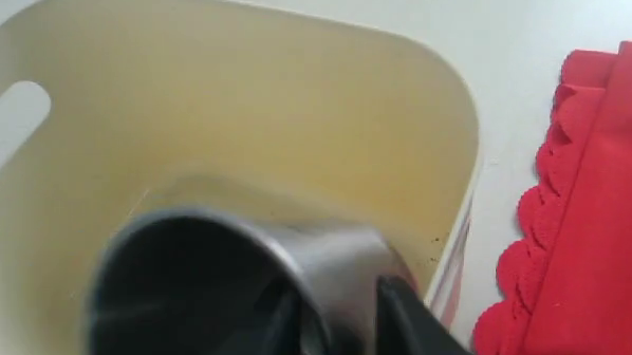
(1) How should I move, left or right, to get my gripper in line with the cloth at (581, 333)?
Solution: right
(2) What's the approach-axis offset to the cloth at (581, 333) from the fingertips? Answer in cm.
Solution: 11.2 cm
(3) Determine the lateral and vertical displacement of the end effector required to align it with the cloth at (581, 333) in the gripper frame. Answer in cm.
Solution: right: 11.8 cm and down: 9.0 cm
